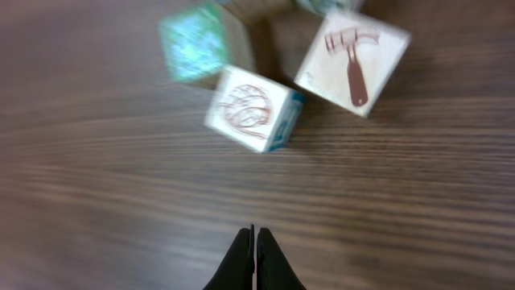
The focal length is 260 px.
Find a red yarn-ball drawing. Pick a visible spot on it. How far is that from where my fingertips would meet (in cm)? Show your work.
Where the fingertips would meet: pixel (254, 240), depth ≈ 9.5 cm
Red yarn-ball drawing: pixel (245, 105), depth ≈ 10.2 cm
Ahead = object depth - fingertip depth = 10.2 - 9.5 = 0.7 cm
Right of the fingertips ≈ -0.3 cm
Down from the fingertips ≈ -5.0 cm
Distance = √(ahead² + right² + down²) = √(0.7² + (-0.3)² + (-5.0)²) = 5.1 cm
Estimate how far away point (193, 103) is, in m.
0.146
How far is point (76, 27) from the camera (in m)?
0.174
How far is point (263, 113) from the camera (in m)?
0.100
